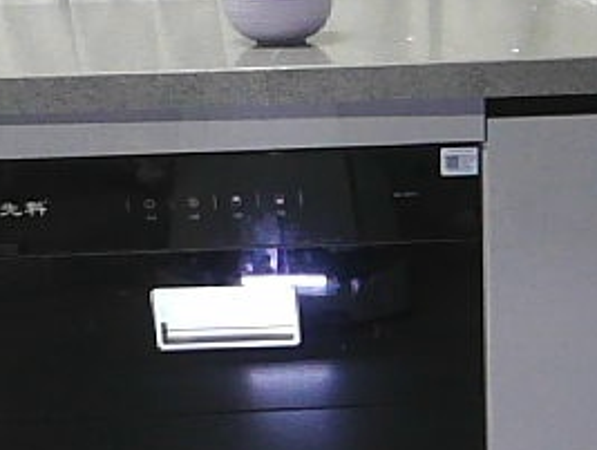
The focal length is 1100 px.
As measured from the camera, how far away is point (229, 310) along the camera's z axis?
127.6 centimetres

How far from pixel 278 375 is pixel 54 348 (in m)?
0.25

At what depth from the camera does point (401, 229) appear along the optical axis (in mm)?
1226

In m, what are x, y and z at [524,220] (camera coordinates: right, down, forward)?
(0.246, -0.005, 1.205)

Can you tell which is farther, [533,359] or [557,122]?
[533,359]

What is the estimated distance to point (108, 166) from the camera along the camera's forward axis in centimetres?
123.4

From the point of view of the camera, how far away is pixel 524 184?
3.911ft

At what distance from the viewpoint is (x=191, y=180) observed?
1231mm

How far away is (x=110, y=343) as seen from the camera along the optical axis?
1.30 meters

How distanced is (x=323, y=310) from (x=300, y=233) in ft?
0.31

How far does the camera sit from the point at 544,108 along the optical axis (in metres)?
1.17

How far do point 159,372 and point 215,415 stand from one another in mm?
82

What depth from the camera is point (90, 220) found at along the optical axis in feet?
4.12

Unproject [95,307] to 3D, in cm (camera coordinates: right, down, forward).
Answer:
(-22.6, 9.5, 128.9)

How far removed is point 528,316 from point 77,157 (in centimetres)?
52.1

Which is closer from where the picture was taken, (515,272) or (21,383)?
(515,272)

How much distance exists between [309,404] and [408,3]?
64.6 cm

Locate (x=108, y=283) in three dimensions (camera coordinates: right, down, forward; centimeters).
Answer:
(-21.0, 6.7, 127.8)

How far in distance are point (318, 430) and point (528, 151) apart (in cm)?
41.5

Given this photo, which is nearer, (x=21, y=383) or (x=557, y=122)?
(x=557, y=122)

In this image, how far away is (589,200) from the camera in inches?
46.80
